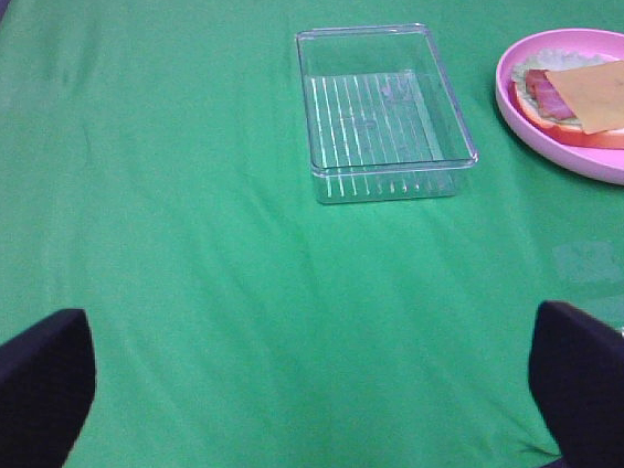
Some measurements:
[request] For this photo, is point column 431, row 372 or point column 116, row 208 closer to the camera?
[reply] point column 431, row 372
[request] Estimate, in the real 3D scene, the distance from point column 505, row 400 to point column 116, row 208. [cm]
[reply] 32.9
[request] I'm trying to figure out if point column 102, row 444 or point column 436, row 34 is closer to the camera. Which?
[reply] point column 102, row 444
